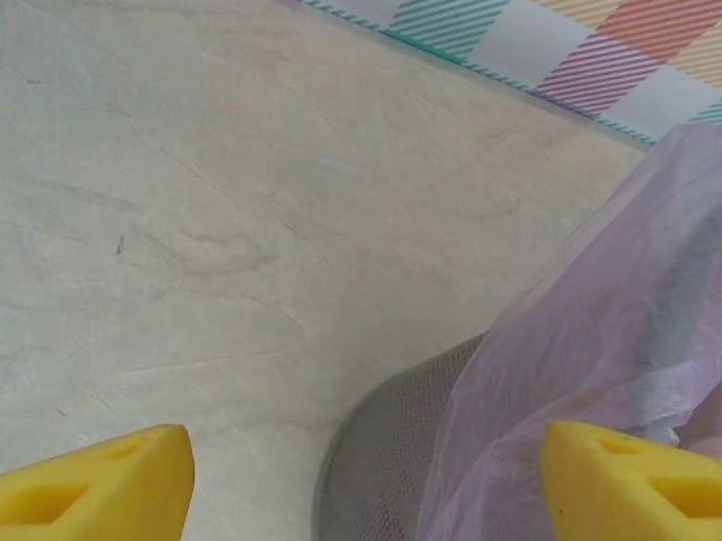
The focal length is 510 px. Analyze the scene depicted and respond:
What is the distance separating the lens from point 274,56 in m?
0.428

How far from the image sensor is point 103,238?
0.337 metres

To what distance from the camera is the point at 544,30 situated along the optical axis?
1.564ft

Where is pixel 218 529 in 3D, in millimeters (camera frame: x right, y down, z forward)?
(-86, 157, 310)

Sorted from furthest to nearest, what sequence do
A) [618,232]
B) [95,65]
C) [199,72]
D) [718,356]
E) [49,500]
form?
[199,72]
[95,65]
[618,232]
[718,356]
[49,500]

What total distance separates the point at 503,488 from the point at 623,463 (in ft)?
0.136

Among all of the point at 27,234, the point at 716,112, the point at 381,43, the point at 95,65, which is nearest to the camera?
the point at 27,234

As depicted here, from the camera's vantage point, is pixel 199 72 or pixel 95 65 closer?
pixel 95 65

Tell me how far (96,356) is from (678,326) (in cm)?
31.5

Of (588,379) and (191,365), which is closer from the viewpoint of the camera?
(588,379)

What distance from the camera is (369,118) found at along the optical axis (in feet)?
1.455

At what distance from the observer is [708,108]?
0.540 metres

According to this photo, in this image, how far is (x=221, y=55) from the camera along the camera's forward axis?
1.347ft

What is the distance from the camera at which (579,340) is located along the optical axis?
114 mm

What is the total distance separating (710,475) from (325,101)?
0.409 metres

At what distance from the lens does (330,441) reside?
1.147 ft

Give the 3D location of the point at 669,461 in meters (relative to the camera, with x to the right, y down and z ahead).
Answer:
(0.044, 0.028, 0.073)

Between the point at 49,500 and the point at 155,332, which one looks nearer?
the point at 49,500

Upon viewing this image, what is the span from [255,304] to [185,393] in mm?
75

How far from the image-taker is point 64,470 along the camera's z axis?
0.073 meters

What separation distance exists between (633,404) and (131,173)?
349 mm

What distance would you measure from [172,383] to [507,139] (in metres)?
0.371

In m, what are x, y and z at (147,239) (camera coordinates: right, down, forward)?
(-0.146, -0.021, 0.347)
